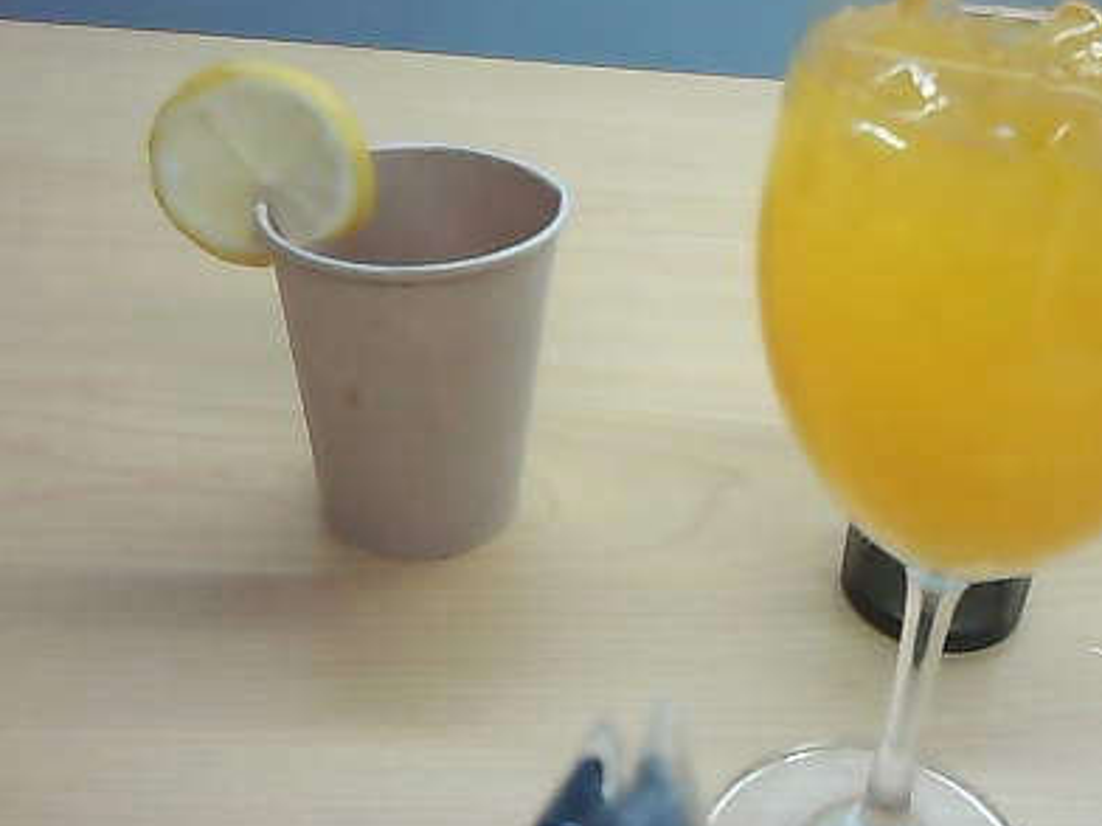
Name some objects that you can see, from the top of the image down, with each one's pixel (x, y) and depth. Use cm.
- lemon slice: [231, 139], 31.2 cm
- beige cup: [414, 335], 30.0 cm
- black cylindrical object: [872, 577], 33.4 cm

